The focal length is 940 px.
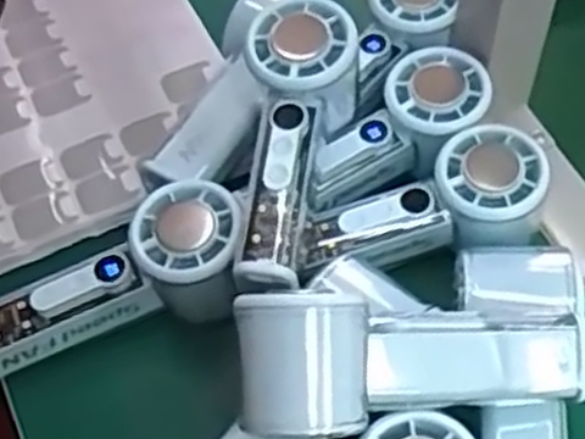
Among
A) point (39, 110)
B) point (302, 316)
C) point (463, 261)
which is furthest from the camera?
point (39, 110)

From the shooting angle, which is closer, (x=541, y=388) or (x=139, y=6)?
(x=541, y=388)

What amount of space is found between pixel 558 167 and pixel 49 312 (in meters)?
0.29

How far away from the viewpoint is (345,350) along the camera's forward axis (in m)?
0.39

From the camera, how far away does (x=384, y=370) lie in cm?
40.0

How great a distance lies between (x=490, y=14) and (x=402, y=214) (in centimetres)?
12.4

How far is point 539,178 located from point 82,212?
250 millimetres

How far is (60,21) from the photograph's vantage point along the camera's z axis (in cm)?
61.6

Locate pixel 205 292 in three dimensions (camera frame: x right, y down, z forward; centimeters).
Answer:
(-4.2, 3.5, 45.9)

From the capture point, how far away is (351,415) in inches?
15.44

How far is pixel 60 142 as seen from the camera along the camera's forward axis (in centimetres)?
55.8

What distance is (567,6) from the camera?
679mm

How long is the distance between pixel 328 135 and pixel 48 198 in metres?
0.16

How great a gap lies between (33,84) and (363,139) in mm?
217

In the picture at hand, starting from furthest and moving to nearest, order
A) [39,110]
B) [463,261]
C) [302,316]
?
[39,110] → [463,261] → [302,316]

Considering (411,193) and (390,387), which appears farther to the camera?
(411,193)

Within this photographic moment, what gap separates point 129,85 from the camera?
22.93 inches

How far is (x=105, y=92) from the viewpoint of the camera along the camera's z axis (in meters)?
0.58

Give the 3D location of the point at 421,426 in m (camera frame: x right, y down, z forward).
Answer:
(0.055, 0.089, 0.402)

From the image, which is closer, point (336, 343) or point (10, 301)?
point (336, 343)

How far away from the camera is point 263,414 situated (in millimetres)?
380

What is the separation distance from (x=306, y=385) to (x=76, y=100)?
11.03 inches

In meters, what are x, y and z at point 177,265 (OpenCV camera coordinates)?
(-0.056, 0.022, 0.456)
